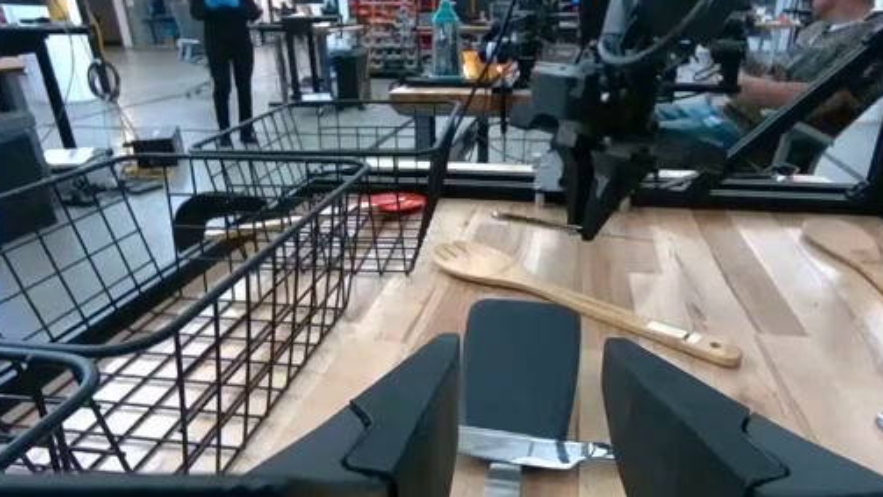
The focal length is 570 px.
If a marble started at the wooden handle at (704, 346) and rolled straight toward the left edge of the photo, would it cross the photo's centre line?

Yes

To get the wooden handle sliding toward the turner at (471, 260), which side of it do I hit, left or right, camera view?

Right

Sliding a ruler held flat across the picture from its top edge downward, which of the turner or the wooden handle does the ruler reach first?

The turner

